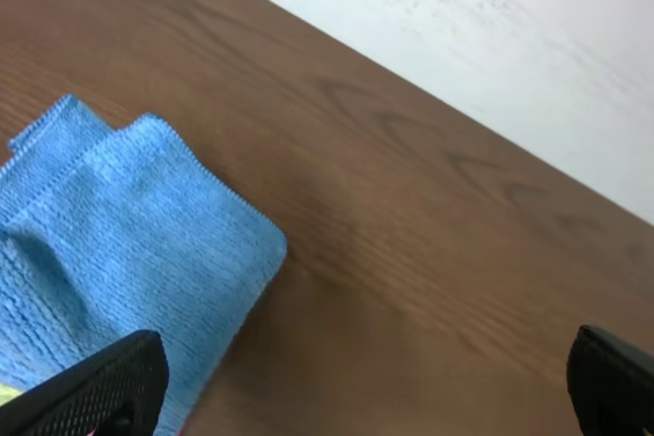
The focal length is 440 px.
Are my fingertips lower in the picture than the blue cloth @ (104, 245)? Yes.
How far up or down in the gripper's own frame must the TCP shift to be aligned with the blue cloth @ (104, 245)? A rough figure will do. It's 5 cm down.
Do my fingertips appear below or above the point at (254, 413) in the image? The fingertips appear above the point at (254, 413) in the image.
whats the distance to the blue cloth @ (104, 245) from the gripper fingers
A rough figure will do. Estimated at 18 cm.
